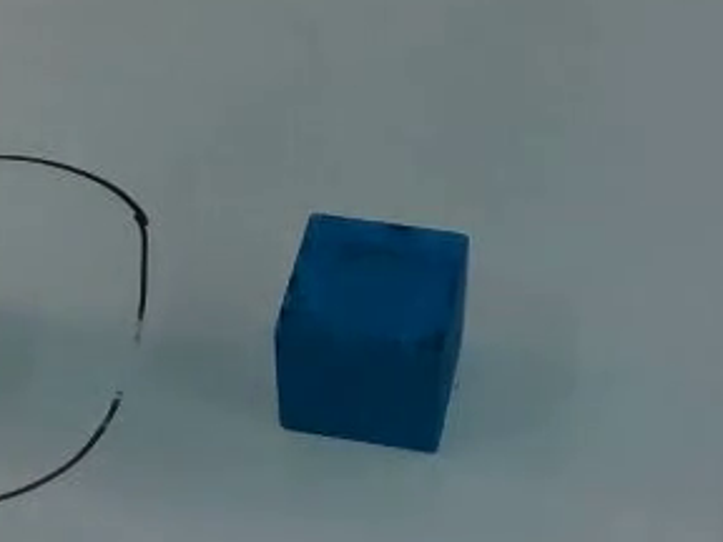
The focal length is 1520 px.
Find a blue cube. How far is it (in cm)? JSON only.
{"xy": [370, 314], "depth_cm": 44.4}
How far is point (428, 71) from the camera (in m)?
0.59
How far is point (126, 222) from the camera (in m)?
0.55
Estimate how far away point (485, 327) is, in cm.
50.6
